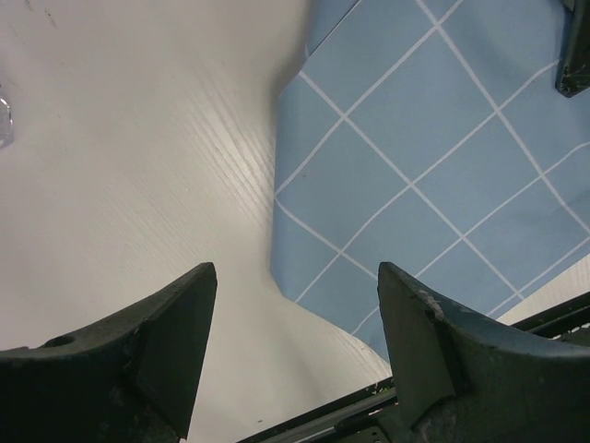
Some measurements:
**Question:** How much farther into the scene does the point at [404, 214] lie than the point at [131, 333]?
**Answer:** Roughly 237 mm farther from the camera.

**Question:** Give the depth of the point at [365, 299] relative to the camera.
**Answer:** Maybe 354 mm.

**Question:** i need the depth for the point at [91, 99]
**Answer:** 256 mm from the camera.

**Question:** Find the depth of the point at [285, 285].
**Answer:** The depth is 340 mm.

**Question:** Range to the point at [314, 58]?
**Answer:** Estimated at 255 mm.

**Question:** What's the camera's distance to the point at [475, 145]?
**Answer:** The point at [475, 145] sits about 290 mm away.

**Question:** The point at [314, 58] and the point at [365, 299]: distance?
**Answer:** Around 223 mm, point to point.

